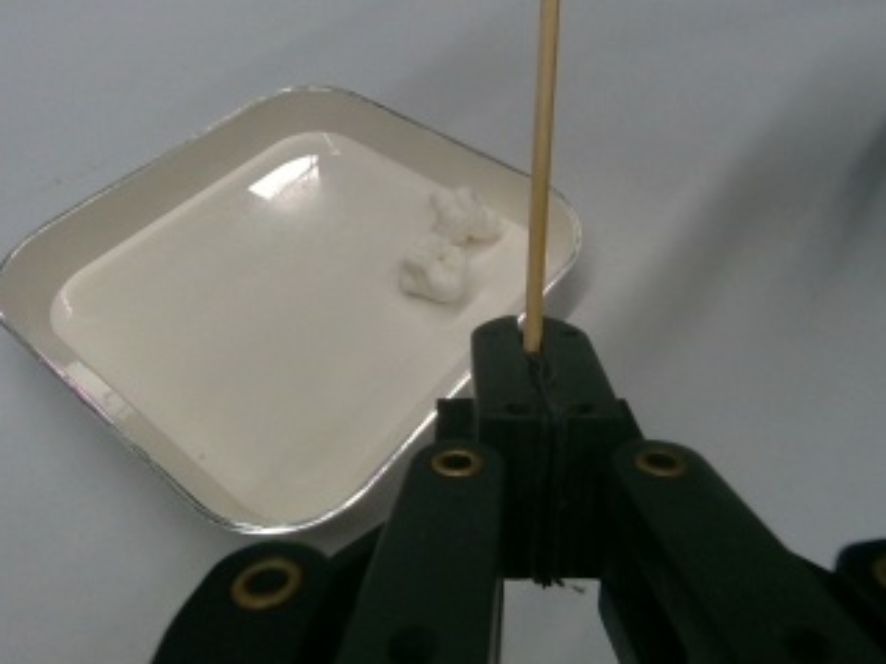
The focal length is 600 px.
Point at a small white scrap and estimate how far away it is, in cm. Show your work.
Pixel: (430, 278)
Opposite edges: (402, 258), (463, 276)
Span in pixels = √((463 - 402)² + (276 - 258)²) = 64 px
Physical span ≈ 2.1 cm
Distance from the camera = focal length × physical span / span in pixels = 600 × 2.1 / 64 = 19.7 cm
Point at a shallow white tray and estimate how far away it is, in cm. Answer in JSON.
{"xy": [200, 297], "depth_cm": 20.6}
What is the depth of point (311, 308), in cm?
20.3
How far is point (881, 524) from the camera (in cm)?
16.0
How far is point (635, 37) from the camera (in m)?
0.312
